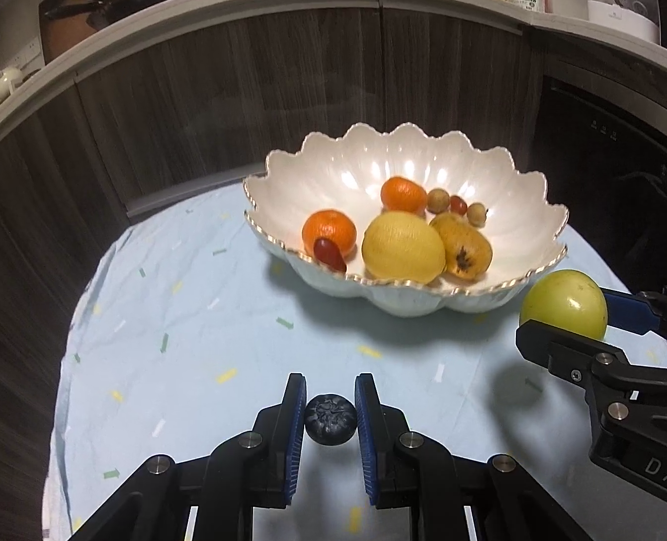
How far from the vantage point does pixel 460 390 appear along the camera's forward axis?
174mm

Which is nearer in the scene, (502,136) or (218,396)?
(218,396)

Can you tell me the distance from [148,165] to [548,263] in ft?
2.179

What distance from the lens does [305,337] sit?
0.215 m

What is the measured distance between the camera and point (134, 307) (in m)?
0.241

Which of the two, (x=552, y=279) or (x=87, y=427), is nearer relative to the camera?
(x=552, y=279)

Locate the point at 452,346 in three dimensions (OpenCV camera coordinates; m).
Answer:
(0.084, 0.052, 0.200)

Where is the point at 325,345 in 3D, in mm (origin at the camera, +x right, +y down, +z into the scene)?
(-6, 52, 208)

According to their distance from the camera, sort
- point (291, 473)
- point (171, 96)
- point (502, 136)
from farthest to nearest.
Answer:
1. point (502, 136)
2. point (171, 96)
3. point (291, 473)

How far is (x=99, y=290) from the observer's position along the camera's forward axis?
0.260m

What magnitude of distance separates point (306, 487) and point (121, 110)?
0.655 metres

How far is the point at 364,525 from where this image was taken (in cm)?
11.7

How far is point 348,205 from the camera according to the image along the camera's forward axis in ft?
1.079

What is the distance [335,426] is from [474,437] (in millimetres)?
104

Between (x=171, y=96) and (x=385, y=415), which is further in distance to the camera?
(x=171, y=96)

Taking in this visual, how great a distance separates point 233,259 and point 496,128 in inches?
27.63

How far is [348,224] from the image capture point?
9.85 inches

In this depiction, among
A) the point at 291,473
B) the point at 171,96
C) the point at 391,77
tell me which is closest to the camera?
the point at 291,473

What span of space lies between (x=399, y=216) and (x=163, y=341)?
206 millimetres

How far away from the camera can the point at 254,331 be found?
22.0cm

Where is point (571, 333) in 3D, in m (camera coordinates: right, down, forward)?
(0.095, 0.022, 0.093)

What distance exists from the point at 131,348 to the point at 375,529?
22.4 centimetres

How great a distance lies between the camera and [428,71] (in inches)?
20.37
